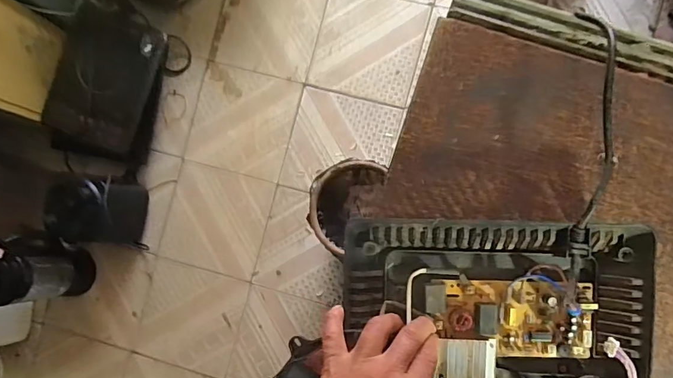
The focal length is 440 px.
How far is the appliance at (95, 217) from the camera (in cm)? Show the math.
Edges: (43, 207), (147, 215)
Real size ≈ 27.5 cm
Size in the image = √((147 − 43)² + (215 − 207)²) = 104 px
Depth = focal length × real size ÷ size in the image = 440 × 27.5 ÷ 104 = 116.3 cm
